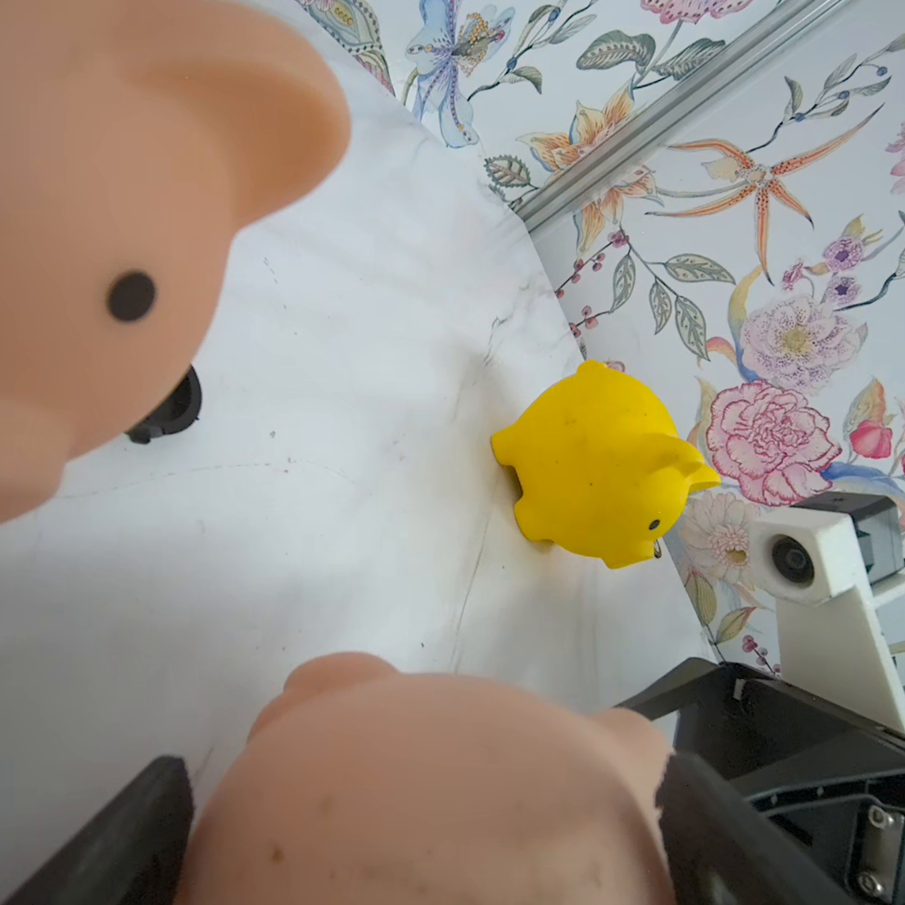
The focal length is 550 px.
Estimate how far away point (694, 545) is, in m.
0.740
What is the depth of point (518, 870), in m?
0.072
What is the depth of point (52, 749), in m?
0.113
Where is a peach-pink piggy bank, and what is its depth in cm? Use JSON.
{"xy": [414, 892], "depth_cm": 6.8}
